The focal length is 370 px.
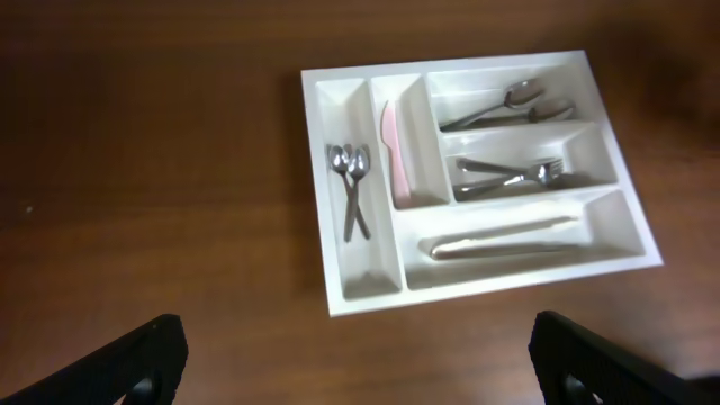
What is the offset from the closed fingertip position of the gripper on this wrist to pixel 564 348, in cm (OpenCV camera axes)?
(4.6, -0.1, -1.4)

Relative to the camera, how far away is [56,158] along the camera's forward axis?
1.625ft

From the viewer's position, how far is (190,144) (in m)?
0.516

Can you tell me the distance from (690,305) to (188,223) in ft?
2.315

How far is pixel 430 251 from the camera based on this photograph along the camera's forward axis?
1.632ft

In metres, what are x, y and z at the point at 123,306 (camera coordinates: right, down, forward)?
(-0.296, 0.128, 0.450)

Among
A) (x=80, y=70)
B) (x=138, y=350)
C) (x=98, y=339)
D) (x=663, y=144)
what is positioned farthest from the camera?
(x=663, y=144)

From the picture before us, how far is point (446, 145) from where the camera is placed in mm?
515

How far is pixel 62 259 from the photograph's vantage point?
1.508 ft

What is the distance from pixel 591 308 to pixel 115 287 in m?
0.628

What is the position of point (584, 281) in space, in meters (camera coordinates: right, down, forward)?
(0.313, 0.110, 0.508)

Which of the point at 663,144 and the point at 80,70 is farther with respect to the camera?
the point at 663,144

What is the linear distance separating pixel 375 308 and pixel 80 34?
597 mm

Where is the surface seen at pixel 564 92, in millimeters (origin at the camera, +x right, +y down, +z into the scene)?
(315, -171, 562)

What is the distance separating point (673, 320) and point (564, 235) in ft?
0.611

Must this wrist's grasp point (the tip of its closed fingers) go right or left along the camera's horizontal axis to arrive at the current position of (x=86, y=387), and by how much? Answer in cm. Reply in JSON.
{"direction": "left", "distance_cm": 4.7}

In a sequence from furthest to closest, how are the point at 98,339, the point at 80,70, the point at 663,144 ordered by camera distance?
the point at 663,144 → the point at 80,70 → the point at 98,339

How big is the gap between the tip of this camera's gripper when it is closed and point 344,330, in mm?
391

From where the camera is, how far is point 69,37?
0.547 metres

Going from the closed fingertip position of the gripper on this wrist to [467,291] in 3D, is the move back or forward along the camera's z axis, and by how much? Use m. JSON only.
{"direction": "forward", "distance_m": 0.348}

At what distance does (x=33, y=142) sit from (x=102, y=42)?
7.04 inches

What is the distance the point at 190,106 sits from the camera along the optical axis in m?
0.533

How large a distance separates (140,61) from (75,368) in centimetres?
60.9

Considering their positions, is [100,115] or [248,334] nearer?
[248,334]

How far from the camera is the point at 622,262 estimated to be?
0.465m

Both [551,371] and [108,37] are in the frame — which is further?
[108,37]

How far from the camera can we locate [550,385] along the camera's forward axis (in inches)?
3.44
